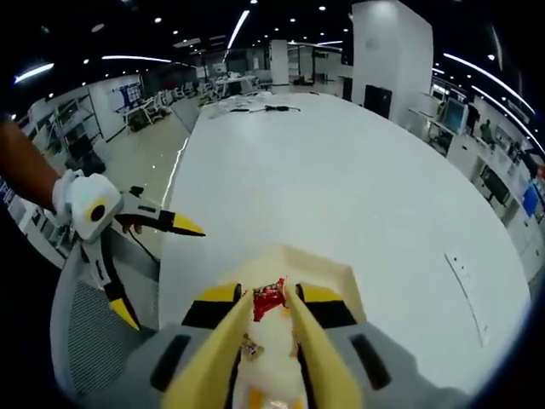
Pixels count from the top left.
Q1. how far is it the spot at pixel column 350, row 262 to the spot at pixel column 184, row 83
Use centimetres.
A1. 676.7 cm.

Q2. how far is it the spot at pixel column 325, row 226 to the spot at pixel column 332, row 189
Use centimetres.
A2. 11.8 cm.

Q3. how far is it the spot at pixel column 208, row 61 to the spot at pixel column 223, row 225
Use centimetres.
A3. 648.7 cm.

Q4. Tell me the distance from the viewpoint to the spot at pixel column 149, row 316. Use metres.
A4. 0.214 m.

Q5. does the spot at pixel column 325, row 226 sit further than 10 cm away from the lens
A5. Yes.

